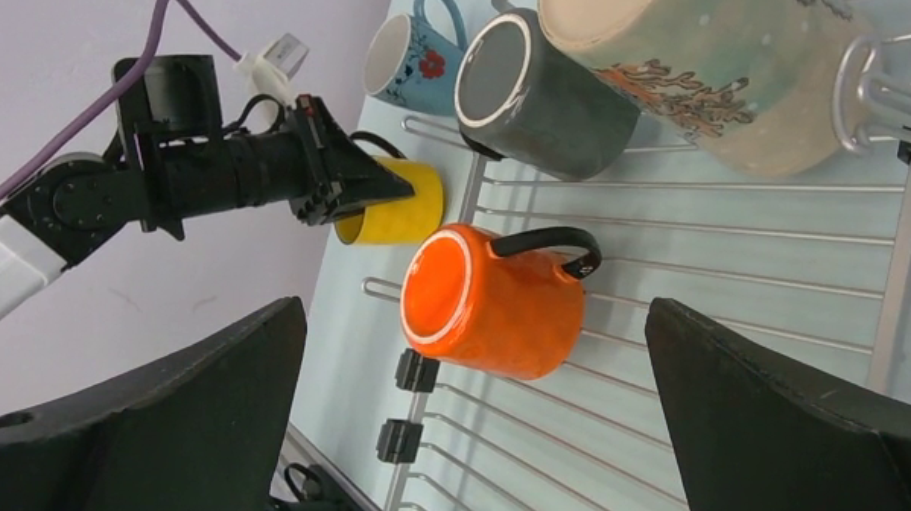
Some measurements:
Question: Of the dark grey mug located at (528, 104) and the yellow mug located at (403, 221), which would the gripper's fingertips have to travel a shorter distance to reach?
Answer: dark grey mug

Question: The yellow mug located at (403, 221) is staying where it is; to get the orange mug located at (492, 304) there, must it go farther from the camera or closer to it?
Answer: farther

Question: Which direction in the image, down or up, should the orange mug located at (492, 304) be moved toward the dark grey mug located at (528, 104)?
Answer: up

Question: In the photo, is the yellow mug located at (403, 221) right or left of the dish rack located at (545, 479)?
Answer: left

Question: If the gripper moves 99 millimetres forward, will its fingertips overshoot the dish rack located at (545, 479)? Return a boolean.
Answer: True

Question: which way does the orange mug located at (492, 304) move in the image to get to the dish rack located at (545, 479), up or down?
Answer: down

